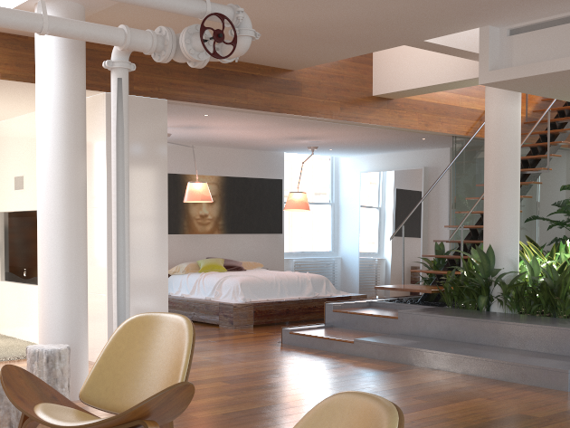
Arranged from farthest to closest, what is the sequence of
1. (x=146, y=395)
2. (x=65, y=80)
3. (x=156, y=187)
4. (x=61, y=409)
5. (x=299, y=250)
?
(x=299, y=250)
(x=156, y=187)
(x=65, y=80)
(x=146, y=395)
(x=61, y=409)

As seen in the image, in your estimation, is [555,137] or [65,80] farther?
[555,137]

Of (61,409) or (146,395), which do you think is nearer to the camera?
(61,409)

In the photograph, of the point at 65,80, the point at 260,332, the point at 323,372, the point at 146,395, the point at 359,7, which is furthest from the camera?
the point at 260,332

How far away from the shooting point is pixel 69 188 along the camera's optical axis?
5254 mm

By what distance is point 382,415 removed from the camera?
71.1 inches

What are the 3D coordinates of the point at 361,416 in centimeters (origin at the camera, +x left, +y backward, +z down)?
(-18, -190, 49)

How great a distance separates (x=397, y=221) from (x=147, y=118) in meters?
6.43

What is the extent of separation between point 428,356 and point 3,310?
451 cm

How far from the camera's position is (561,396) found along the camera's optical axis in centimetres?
546

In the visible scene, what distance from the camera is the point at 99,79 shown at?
6.61m

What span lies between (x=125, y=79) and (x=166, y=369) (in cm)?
202

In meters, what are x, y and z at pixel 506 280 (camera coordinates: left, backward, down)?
(-2.06, -7.53, 0.62)

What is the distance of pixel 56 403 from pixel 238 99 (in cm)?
450

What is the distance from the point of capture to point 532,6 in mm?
5803

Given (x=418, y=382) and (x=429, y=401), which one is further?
(x=418, y=382)

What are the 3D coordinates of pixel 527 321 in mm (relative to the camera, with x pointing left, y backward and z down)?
(-2026, -6717, 901)

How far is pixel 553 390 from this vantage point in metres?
5.67

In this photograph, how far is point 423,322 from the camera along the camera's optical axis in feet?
24.2

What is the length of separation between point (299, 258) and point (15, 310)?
578 centimetres

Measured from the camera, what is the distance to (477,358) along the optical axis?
20.4ft

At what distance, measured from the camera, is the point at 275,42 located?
22.4 ft

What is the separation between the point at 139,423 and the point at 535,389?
3500 mm
